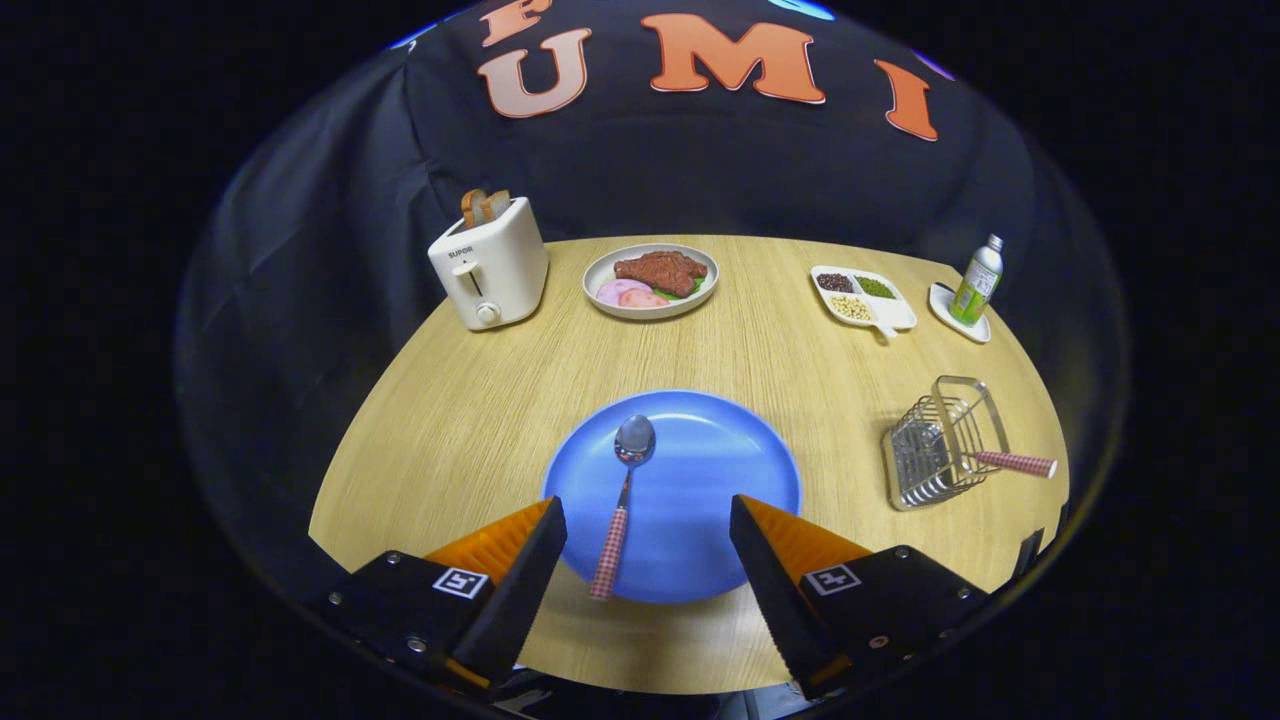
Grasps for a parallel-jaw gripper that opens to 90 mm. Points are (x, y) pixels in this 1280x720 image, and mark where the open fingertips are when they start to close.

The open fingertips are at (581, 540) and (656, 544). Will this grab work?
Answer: Yes

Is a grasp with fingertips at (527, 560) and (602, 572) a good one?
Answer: No

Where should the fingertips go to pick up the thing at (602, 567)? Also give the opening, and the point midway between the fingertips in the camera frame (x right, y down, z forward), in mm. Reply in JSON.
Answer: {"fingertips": [[599, 530], [642, 535]], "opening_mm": 33, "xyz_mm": [-21, 136, 217]}

